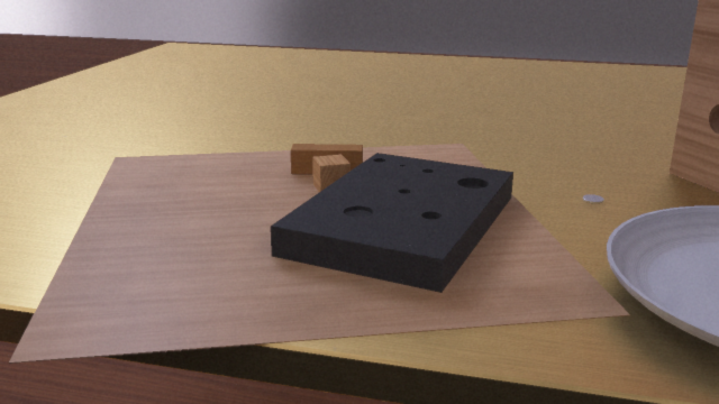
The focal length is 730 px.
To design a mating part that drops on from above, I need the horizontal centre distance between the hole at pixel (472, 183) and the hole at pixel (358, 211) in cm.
11.7

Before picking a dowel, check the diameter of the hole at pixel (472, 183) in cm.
2.6

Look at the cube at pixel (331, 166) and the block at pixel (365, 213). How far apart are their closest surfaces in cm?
0.5

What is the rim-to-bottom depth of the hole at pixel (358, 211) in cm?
0.3

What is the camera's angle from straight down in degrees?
69

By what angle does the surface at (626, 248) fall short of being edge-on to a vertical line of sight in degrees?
59

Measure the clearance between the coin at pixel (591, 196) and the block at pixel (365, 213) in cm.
6.4

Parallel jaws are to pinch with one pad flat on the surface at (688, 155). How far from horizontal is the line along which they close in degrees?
0

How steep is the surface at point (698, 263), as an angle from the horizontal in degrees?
0

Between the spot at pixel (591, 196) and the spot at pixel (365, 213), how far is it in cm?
22.4

